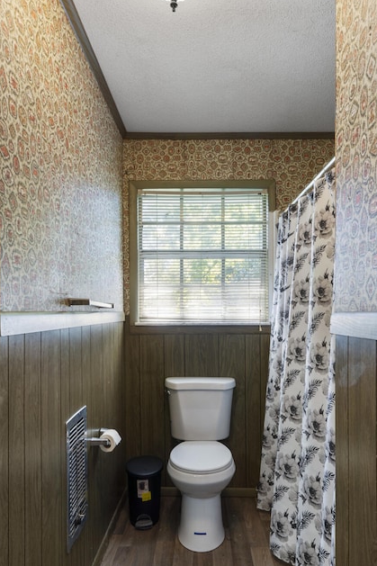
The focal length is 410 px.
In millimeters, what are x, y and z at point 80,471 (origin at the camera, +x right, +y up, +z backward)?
(-463, -813, -1700)

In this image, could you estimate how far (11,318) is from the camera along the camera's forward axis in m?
1.13

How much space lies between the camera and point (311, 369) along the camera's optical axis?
1.78 meters

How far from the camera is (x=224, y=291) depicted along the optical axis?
9.42 ft

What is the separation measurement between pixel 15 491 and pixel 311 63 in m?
2.24

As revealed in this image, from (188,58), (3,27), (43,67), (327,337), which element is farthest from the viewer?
(188,58)

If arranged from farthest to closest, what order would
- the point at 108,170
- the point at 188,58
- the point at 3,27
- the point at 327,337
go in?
the point at 108,170
the point at 188,58
the point at 327,337
the point at 3,27

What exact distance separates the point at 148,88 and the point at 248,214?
40.9 inches

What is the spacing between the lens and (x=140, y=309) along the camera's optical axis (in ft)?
9.48

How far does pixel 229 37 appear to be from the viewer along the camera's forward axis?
6.32 ft

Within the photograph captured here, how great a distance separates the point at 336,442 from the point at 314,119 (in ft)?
7.19

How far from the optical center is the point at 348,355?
1079mm

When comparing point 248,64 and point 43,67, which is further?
point 248,64

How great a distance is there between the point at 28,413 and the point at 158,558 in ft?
4.26

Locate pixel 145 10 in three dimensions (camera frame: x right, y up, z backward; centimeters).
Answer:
(-17, 110, -177)

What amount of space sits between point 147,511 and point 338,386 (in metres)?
1.68

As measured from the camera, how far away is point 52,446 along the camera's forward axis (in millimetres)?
1424

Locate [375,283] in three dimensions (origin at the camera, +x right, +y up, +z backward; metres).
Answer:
(0.44, 0.00, -0.93)

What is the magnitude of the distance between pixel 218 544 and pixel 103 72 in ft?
8.37

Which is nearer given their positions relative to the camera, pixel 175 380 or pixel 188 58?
pixel 188 58

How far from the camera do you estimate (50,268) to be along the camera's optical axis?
1487 millimetres

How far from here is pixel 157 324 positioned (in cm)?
283
